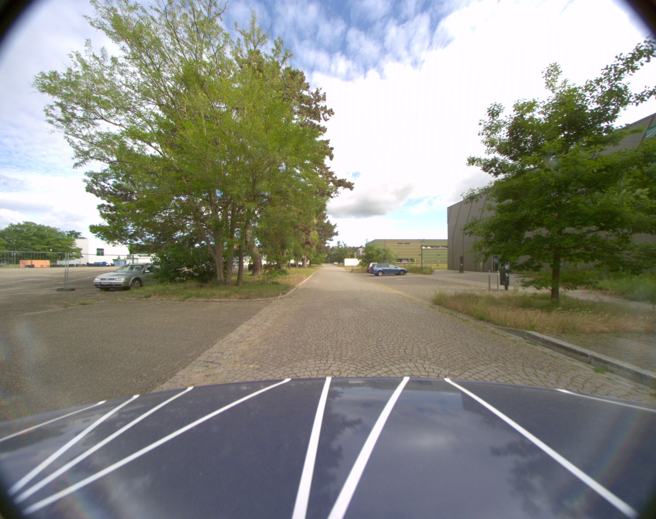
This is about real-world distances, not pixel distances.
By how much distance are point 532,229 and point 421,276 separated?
56.8 feet

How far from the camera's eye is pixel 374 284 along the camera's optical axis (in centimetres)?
1796

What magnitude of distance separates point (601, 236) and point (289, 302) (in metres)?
9.93

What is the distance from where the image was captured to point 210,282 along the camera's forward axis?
1313 centimetres

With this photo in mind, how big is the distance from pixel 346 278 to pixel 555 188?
1851 cm

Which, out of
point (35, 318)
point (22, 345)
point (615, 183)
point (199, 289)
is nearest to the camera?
point (22, 345)

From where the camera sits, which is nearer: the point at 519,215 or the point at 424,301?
the point at 519,215

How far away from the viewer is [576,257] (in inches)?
252

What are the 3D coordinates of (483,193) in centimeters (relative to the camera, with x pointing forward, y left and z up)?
(780, -523, 232)

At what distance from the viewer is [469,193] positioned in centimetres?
718

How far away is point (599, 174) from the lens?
598cm

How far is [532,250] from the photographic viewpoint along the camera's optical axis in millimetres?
6561

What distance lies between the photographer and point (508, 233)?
23.6 feet

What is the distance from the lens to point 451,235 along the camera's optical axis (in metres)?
35.6

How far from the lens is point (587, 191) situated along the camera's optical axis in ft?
21.3

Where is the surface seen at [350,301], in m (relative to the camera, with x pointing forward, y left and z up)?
(9.80, -0.89, -1.67)

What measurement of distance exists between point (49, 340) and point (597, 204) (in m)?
12.3

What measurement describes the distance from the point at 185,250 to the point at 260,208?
6199 millimetres

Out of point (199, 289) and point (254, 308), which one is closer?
point (254, 308)

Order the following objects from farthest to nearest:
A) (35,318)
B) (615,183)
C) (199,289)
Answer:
(199,289)
(35,318)
(615,183)

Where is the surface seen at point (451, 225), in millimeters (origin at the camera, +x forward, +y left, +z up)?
(35628, -18847, 5575)

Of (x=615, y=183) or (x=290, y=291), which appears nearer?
(x=615, y=183)

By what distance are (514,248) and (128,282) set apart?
55.8ft
